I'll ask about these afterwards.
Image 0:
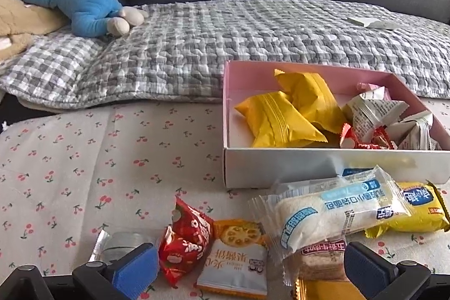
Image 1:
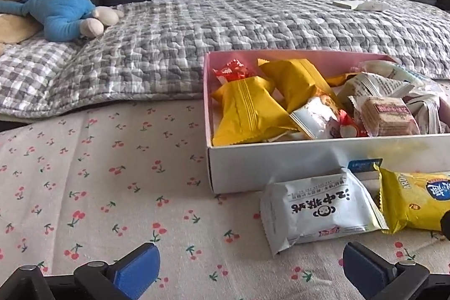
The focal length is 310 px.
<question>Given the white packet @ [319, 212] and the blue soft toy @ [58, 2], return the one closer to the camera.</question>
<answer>the white packet</answer>
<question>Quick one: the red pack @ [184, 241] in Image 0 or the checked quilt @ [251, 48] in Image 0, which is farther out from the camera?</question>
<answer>the checked quilt</answer>
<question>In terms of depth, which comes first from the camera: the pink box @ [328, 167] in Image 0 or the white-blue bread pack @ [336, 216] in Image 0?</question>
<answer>the white-blue bread pack</answer>
